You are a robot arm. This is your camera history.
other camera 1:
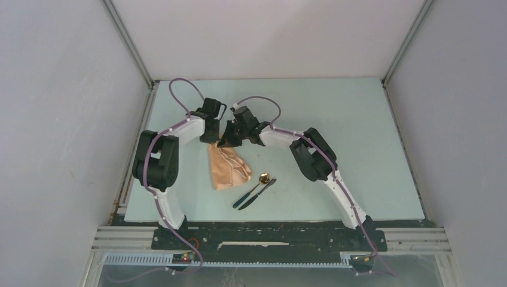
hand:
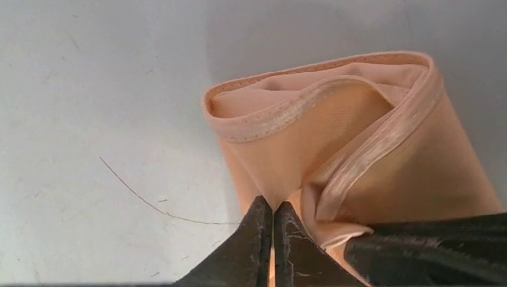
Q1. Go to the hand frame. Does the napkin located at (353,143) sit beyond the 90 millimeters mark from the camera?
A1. Yes

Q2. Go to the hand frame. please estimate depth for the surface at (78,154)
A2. 176 millimeters

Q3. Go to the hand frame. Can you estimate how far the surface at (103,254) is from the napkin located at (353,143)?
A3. 126 millimeters

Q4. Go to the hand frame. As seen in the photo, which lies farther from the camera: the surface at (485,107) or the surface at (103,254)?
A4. The surface at (103,254)

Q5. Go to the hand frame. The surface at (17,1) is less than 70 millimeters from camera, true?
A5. No

